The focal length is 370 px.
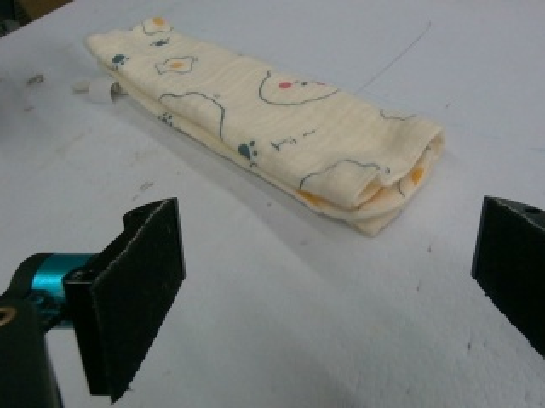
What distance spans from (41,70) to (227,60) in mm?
240

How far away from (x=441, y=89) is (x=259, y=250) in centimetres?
14.9

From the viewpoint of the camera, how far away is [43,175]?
26.2 cm

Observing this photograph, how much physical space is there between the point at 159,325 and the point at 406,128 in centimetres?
14.0

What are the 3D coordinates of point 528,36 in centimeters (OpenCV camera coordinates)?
(16.7, -11.0, 23.2)

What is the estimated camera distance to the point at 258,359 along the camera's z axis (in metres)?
0.146

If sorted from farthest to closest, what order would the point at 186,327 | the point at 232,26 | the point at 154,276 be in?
the point at 232,26, the point at 186,327, the point at 154,276

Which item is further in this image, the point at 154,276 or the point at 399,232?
the point at 399,232

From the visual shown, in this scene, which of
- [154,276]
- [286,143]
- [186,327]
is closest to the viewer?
[154,276]

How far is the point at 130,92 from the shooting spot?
0.282 meters

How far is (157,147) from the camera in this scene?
9.88 inches

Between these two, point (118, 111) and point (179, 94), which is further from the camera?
point (118, 111)

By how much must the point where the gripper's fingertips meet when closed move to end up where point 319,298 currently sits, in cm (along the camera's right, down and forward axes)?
(0.6, 3.3, 4.4)

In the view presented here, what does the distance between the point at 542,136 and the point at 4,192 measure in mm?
331

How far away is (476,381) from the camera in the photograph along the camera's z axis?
0.401 ft

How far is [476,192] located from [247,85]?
0.145 meters

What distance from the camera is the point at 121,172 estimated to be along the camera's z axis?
242 mm

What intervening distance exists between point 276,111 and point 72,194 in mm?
141

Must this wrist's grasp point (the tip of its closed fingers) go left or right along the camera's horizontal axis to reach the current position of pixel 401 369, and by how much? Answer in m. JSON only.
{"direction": "right", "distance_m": 0.032}

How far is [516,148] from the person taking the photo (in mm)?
179

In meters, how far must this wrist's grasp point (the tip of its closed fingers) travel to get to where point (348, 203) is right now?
0.045

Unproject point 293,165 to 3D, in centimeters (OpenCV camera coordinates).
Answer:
(1.0, -1.8, 17.2)

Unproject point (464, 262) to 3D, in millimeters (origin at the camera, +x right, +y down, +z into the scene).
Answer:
(80, 24, 150)

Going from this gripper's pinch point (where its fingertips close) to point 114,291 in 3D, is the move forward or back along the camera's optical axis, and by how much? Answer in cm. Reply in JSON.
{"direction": "back", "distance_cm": 4.1}

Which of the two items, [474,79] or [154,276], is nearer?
[154,276]

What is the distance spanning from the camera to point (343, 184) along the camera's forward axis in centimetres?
15.3

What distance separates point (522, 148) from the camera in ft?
0.585
